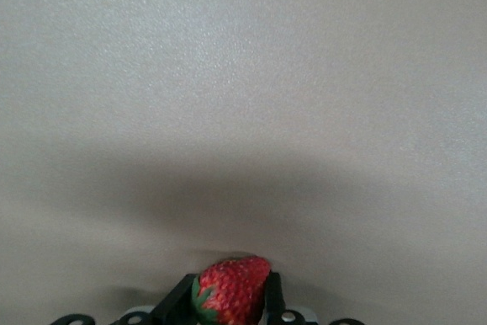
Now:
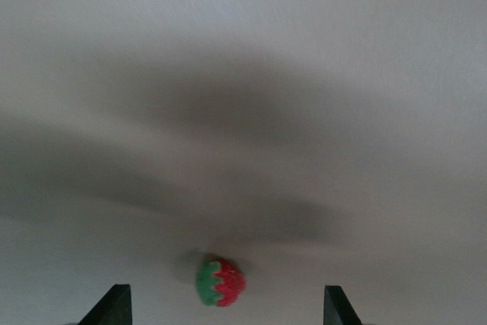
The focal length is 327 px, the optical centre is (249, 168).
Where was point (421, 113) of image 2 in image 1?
[347, 109]
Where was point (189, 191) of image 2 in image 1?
[16, 228]
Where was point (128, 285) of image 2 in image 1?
on the gripper
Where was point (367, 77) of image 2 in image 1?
[261, 59]
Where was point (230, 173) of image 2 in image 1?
[76, 198]
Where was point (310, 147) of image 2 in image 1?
[193, 159]
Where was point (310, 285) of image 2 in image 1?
out of view
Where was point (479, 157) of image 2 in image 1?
[441, 174]
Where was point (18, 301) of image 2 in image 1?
out of view
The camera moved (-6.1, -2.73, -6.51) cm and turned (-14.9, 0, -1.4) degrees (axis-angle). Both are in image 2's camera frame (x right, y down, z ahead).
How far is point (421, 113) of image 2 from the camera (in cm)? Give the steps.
In image 1: (347, 109)
Lens distortion: small
With the camera's turn undone = (347, 109) rotated by (14.9, 0, 1.4) degrees = (358, 17)
Parallax in y = 17 - 113 = -96 px
Pixels from centre = 17 - 168 = -151 px
Depth = (focal length * move down - pixels from centre * move ahead) / parallax = (327 * (-2.73) - (-151) * (-6.51)) / (-96) = (-892.71 - 983.01) / (-96) = -1875.72 / (-96) = 19.5 cm
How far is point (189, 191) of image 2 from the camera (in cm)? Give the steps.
In image 1: (16, 228)
Lens distortion: small
With the camera's turn undone = (16, 228) rotated by (14.9, 0, 1.4) degrees = (18, 137)
Parallax in x = 18 - 189 = -171 px
Pixels from centre = 18 - 249 = -231 px
Depth = (focal length * move right - pixels from centre * move ahead) / parallax = (327 * (-6.1) - (-231) * (-6.51)) / (-171) = (-1994.7 - 1503.81) / (-171) = -3498.51 / (-171) = 20.5 cm
